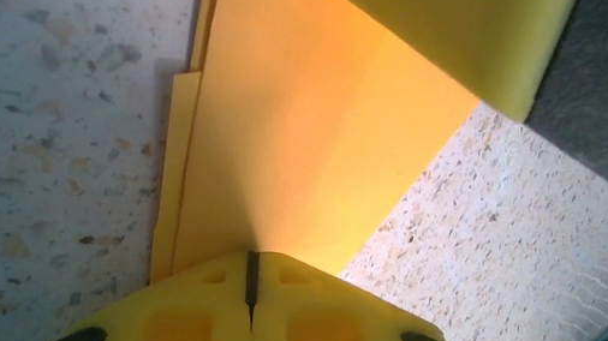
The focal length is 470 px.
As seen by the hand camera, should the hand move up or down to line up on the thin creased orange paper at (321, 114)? up
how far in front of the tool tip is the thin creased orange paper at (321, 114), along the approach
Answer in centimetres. around 1.5 centimetres
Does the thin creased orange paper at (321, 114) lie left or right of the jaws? right
